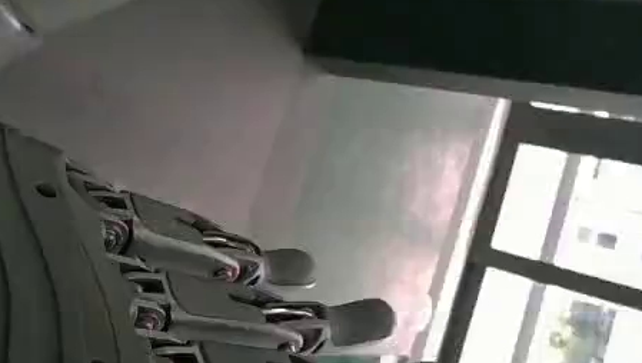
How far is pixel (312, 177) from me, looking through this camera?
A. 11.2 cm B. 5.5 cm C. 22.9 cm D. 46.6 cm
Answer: D
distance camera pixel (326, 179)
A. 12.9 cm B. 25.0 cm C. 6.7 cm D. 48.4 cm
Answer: D
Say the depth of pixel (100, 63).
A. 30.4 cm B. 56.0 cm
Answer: A
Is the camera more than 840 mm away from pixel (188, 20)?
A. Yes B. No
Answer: B
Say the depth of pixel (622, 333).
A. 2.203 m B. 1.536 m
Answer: A
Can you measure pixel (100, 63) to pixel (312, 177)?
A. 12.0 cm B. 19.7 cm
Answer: B
